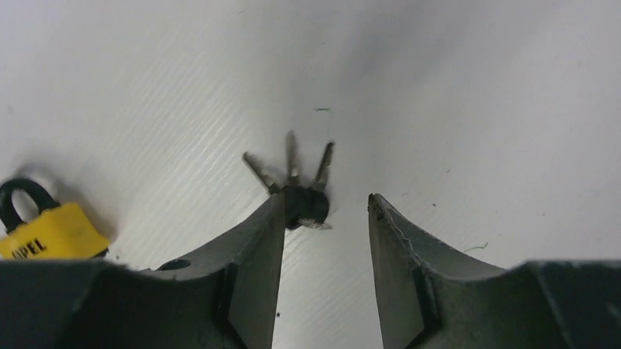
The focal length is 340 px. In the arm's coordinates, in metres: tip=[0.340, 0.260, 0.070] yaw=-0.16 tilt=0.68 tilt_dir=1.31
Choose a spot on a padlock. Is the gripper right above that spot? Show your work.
Padlock: at (60, 235)
Where the gripper would land: (319, 168)
Offset right in the picture ≈ -0.143 m
Offset up in the picture ≈ -0.030 m
Picture right, in the arm's axes = (cos(yaw), sin(yaw)) = (cos(-0.16), sin(-0.16)) = (0.987, -0.159)
Picture up, in the arm's axes = (-sin(yaw), cos(yaw)) = (0.159, 0.987)
Move = offset right × picture right + offset up × picture up = -0.143 × (0.987, -0.159) + (-0.030) × (0.159, 0.987) = (-0.146, -0.007) m
Target = tip + move = (0.340, 0.260) + (-0.146, -0.007) = (0.194, 0.253) m
Distance to move = √((-0.146)² + (-0.007)²) = 0.146 m
Lined up (within 0.02 m)? 0.146 ≥ 0.02, so no
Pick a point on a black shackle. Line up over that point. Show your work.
Black shackle: at (22, 184)
Where the gripper would land: (319, 168)
Offset right in the picture ≈ -0.169 m
Offset up in the picture ≈ -0.005 m
Picture right, in the arm's axes = (cos(yaw), sin(yaw)) = (cos(-0.16), sin(-0.16)) = (0.987, -0.159)
Picture up, in the arm's axes = (-sin(yaw), cos(yaw)) = (0.159, 0.987)
Move = offset right × picture right + offset up × picture up = -0.169 × (0.987, -0.159) + (-0.005) × (0.159, 0.987) = (-0.168, 0.022) m
Target = tip + move = (0.340, 0.260) + (-0.168, 0.022) = (0.172, 0.282) m
Distance to move = √((-0.168)² + 0.022²) = 0.169 m
Lined up already (within 0.02 m)? 0.169 ≥ 0.02, so no
